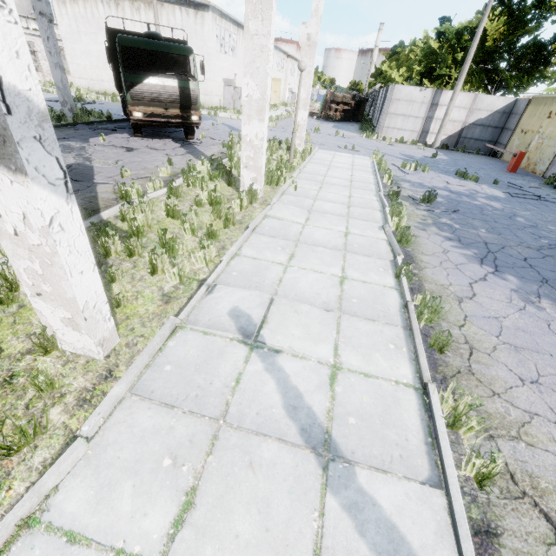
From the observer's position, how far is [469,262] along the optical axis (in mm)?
5887

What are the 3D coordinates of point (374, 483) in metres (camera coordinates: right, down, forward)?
(0.80, 1.70, 2.29)

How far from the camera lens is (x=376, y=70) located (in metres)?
54.2

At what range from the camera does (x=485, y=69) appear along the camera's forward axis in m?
20.5

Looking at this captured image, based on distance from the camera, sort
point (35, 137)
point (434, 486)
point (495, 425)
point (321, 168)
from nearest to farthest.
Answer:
point (35, 137)
point (434, 486)
point (495, 425)
point (321, 168)

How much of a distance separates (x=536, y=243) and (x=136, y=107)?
14543mm

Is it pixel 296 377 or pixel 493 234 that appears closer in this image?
pixel 296 377

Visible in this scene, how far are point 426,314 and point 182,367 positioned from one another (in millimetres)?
3313

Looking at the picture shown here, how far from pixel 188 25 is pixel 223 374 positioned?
3388 centimetres

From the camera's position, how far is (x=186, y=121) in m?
12.2

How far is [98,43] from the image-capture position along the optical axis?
28016 millimetres

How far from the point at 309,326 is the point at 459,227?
6.28m

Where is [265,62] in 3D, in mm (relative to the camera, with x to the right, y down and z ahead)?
(-281, -4823, 6211)

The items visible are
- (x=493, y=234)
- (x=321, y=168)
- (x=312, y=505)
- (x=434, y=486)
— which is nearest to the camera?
(x=312, y=505)

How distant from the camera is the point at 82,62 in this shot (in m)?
29.4

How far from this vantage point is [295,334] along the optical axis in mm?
3596

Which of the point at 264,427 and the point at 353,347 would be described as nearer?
the point at 264,427

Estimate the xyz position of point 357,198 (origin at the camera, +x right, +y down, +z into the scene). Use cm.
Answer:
(252, -252, 883)

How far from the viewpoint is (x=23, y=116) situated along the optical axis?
1.82 m

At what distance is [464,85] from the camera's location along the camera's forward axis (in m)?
23.3

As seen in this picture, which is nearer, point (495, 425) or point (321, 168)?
point (495, 425)

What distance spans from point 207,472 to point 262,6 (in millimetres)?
7966

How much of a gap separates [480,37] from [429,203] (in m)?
19.6
